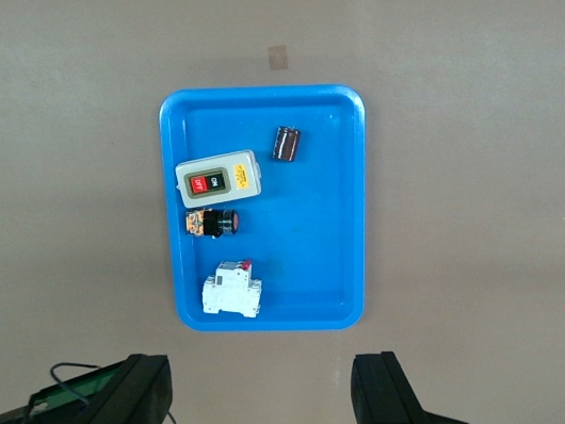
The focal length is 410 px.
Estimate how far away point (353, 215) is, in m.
0.552
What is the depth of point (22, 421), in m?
0.397
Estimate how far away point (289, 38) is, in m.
0.529
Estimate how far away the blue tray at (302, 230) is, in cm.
55.7
